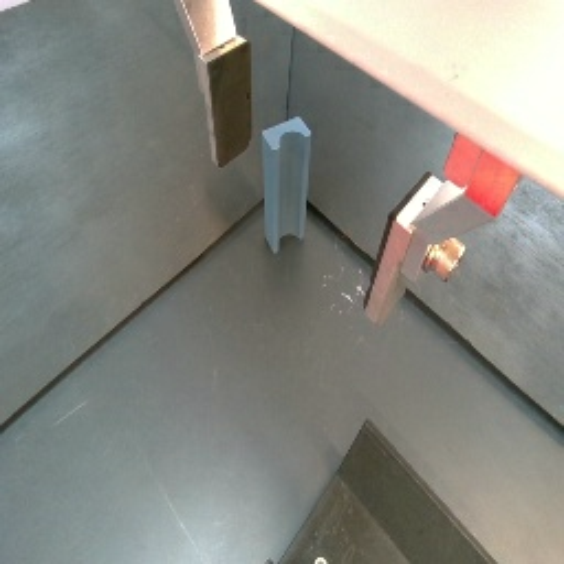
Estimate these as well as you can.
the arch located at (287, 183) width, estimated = 4.1 centimetres.
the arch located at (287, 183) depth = 34.5 centimetres.
